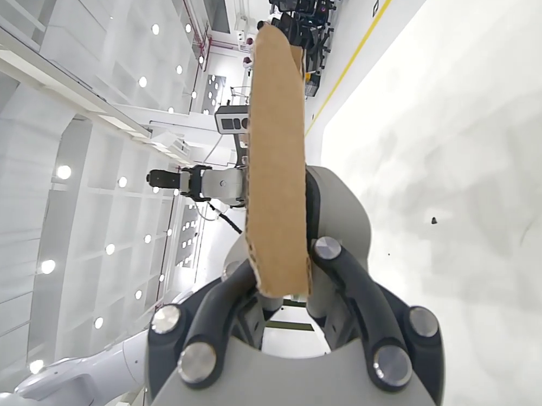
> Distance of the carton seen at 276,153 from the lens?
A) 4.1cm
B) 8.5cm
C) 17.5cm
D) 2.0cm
B)
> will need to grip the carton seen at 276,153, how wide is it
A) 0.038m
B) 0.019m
B)
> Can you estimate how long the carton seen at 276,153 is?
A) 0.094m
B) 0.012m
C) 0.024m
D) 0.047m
A)
